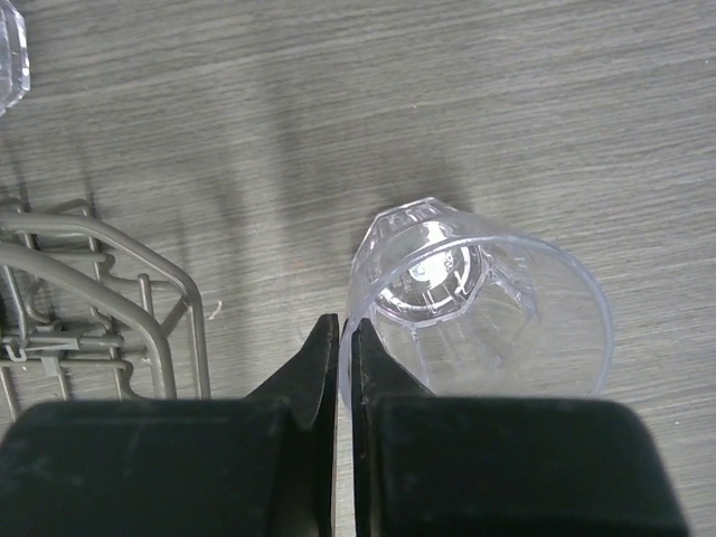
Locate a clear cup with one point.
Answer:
[481, 302]

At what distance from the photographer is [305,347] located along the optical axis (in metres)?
0.111

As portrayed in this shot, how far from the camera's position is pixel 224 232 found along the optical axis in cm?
20.4

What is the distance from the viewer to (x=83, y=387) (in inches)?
9.10

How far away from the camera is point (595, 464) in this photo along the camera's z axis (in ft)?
0.102

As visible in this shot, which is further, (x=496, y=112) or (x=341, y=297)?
(x=341, y=297)

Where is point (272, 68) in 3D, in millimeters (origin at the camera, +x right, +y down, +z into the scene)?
(-33, -84, 179)

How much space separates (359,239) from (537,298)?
0.320 ft

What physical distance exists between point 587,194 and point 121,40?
0.212 m

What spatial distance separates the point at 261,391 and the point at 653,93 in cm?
20.8

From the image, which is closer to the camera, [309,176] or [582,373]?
[309,176]

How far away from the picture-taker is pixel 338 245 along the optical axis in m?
0.208

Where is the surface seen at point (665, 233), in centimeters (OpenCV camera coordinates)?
(15.4, -2.0, 21.4)

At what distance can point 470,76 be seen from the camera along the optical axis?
0.602 ft

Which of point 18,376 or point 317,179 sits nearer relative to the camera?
point 317,179

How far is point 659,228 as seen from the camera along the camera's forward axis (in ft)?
0.698

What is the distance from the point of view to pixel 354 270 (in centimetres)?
21.2

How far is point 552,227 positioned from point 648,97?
2.65 inches
